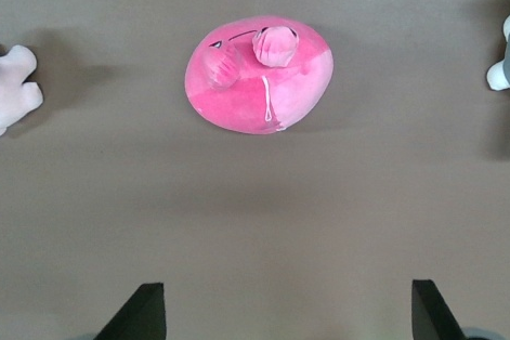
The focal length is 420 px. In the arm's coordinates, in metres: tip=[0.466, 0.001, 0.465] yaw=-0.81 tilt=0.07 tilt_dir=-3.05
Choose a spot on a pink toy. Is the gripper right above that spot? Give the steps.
Pink toy: at (260, 72)
Going straight down, the gripper lands at: (320, 121)
Error right in the image: about -0.062 m
Error up in the image: about 0.077 m
Image right, in the arm's axes = (cos(yaw), sin(yaw)) = (cos(-0.81), sin(-0.81)) = (0.689, -0.724)
Image up, in the arm's axes = (-sin(yaw), cos(yaw)) = (0.724, 0.689)
Move = error right * image right + error up * image up = -0.062 * (0.689, -0.724) + 0.077 * (0.724, 0.689) = (0.013, 0.098) m
Goal = tip + move = (0.466, 0.001) + (0.013, 0.098) = (0.479, 0.099) m
Length of the move = sqrt(0.013^2 + 0.098^2) = 0.099 m
Lined up (within 0.02 m)? 0.099 >= 0.02, so no
